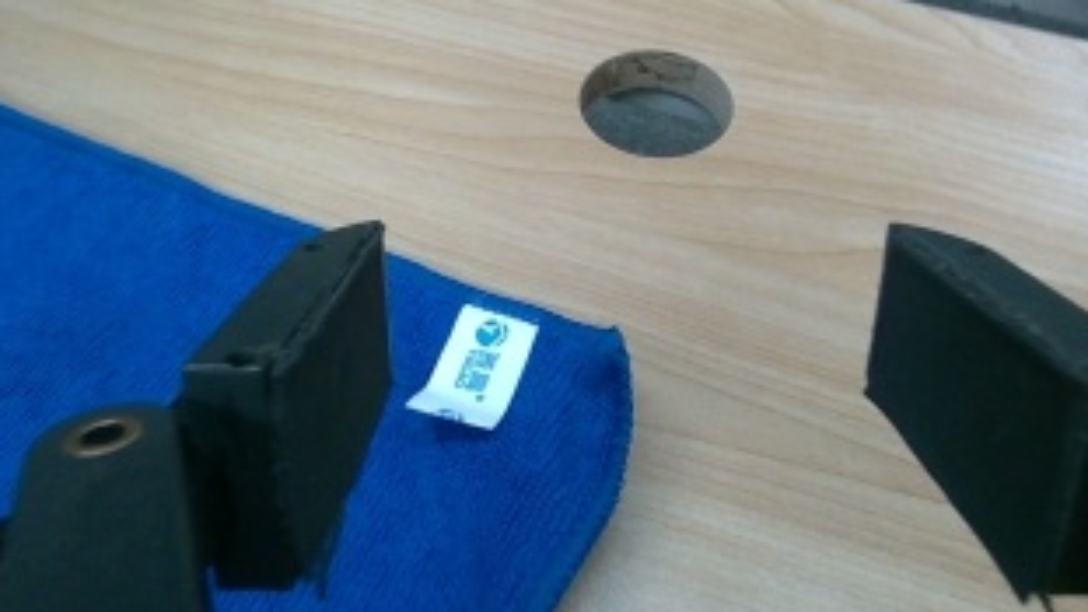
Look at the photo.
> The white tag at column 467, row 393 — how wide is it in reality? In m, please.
0.021m
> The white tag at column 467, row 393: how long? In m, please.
0.029m
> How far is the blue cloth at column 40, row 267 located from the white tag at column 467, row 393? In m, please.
0.127m
